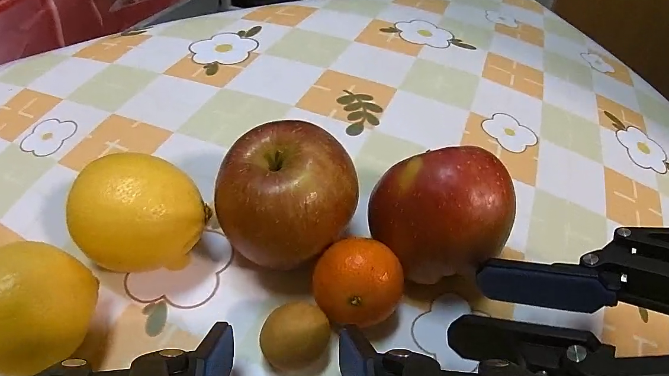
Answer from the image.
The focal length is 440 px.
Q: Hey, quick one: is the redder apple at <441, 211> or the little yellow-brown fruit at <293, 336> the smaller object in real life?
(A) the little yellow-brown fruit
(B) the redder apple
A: (A)
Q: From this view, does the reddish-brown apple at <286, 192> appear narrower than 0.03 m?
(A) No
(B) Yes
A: (A)
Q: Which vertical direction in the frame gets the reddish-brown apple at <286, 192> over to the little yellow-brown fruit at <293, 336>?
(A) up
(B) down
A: (B)
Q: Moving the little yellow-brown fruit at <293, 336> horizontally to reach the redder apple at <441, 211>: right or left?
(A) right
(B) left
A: (A)
